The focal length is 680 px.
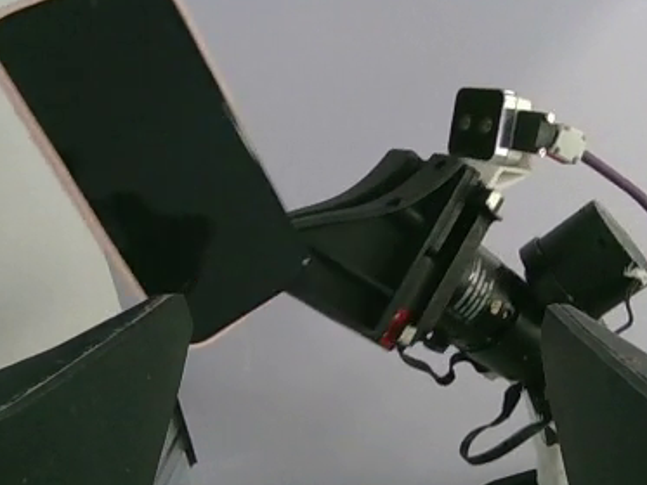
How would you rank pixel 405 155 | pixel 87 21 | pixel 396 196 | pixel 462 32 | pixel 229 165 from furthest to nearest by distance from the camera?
pixel 462 32
pixel 405 155
pixel 396 196
pixel 229 165
pixel 87 21

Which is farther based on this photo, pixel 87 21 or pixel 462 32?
pixel 462 32

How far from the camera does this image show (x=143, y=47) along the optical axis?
266 millimetres

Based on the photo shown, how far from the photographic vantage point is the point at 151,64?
26.8 cm

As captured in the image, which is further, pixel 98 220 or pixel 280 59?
pixel 280 59

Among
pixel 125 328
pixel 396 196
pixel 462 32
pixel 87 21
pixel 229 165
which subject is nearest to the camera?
pixel 125 328

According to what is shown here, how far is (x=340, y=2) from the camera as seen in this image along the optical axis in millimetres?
772

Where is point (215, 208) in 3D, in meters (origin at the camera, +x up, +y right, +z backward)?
(0.014, -0.044, -0.290)

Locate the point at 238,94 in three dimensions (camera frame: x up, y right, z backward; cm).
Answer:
(17.0, -9.6, -79.1)

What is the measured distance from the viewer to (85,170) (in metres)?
0.27

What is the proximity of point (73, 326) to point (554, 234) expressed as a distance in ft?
1.52

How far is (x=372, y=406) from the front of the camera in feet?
2.83

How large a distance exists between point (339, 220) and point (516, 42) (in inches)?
22.26

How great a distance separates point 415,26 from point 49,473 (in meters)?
0.75

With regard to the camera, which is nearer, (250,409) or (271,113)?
(271,113)

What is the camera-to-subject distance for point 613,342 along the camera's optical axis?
0.11 meters

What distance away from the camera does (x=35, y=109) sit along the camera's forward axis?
0.26 meters

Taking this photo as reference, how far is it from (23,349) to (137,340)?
0.48 meters

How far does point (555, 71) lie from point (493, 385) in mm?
398

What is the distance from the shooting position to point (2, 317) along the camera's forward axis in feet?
1.77

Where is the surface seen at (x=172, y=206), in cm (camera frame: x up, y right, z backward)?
(1.5, -6.0, -28.3)

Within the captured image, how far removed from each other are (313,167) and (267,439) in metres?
0.35

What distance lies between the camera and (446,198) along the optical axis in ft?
1.08
